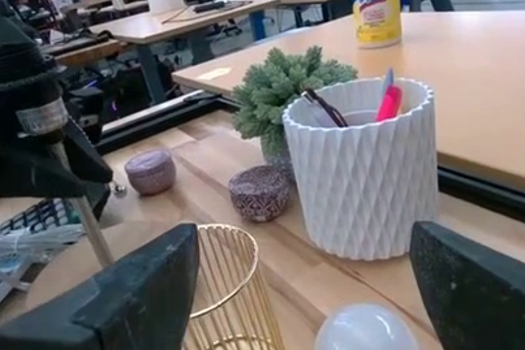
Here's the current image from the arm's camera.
Suppose a robot must pull the white ribbed pen holder @ (360,169), not push it, so it ends up further off-centre in the image. Which side of the white ribbed pen holder @ (360,169) should the gripper hold, right or left?
A. left
B. right
Answer: B
Suppose a fan blew on the white ribbed pen holder @ (360,169) from the side that faces away from the centre of the picture. Which way would it get pushed, right or left?
A. right
B. left
Answer: B
